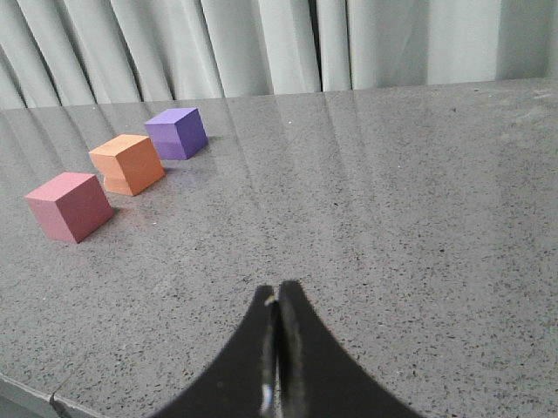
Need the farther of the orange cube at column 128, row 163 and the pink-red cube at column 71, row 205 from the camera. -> the orange cube
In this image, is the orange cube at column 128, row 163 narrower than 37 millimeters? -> no
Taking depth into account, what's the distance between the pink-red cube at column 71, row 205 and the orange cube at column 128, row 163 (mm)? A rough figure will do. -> 100 millimeters
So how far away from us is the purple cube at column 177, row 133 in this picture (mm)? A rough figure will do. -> 625 millimeters
